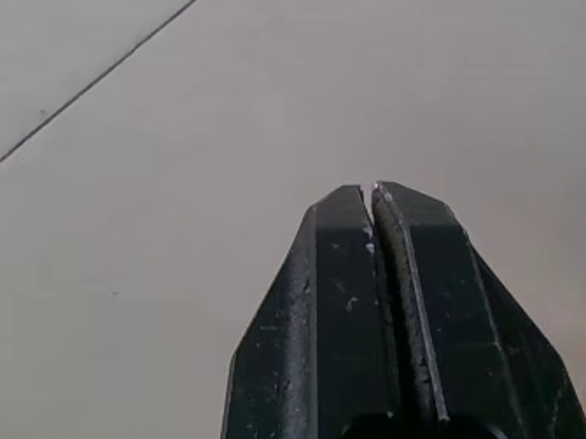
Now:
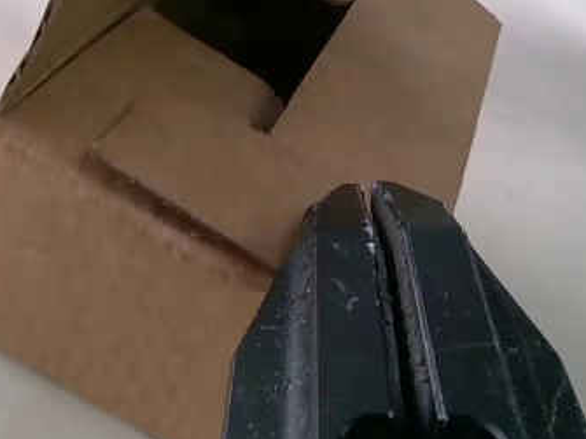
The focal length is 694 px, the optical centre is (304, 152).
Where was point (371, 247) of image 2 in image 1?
on the gripper
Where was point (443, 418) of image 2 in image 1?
on the gripper
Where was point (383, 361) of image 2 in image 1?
on the gripper
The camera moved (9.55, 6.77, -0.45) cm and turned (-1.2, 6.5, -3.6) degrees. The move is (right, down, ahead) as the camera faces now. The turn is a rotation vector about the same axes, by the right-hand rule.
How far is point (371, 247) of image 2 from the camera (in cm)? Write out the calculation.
Same point in image 1: it moves with the camera, so can't triangulate
Estimated depth ≈ 7.5 cm
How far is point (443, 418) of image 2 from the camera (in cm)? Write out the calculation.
Same point in image 1: it moves with the camera, so can't triangulate
Estimated depth ≈ 5.6 cm
